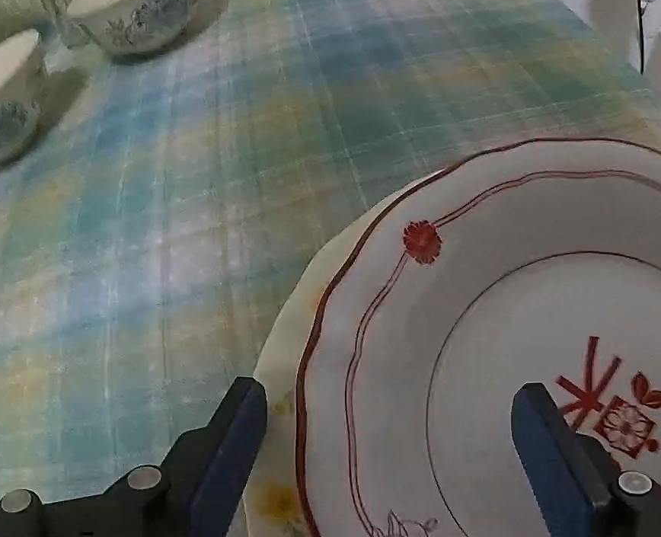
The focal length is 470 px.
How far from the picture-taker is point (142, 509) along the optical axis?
7.0 centimetres

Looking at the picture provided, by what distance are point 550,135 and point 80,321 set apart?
26.1 cm

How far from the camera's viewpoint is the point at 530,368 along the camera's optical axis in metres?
0.135

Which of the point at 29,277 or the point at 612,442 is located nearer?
the point at 612,442

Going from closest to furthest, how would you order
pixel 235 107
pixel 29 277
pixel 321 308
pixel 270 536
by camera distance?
1. pixel 270 536
2. pixel 321 308
3. pixel 29 277
4. pixel 235 107

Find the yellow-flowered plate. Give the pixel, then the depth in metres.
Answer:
(290,503), 0.111 metres

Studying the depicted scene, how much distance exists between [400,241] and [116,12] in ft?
0.937

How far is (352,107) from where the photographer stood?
257 millimetres

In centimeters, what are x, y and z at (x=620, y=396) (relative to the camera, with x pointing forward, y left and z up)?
(12.3, -9.0, -4.1)

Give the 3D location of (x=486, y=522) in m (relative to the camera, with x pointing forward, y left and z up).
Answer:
(0.112, -0.042, -0.072)

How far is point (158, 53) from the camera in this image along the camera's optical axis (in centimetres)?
34.7

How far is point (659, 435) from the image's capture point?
11.3cm

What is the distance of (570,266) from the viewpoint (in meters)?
0.146

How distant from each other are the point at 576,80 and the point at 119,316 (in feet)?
0.950

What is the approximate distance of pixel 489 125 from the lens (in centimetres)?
23.2

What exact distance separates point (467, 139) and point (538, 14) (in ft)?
0.542

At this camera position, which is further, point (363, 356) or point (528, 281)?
point (528, 281)

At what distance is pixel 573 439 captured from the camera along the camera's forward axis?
81 millimetres
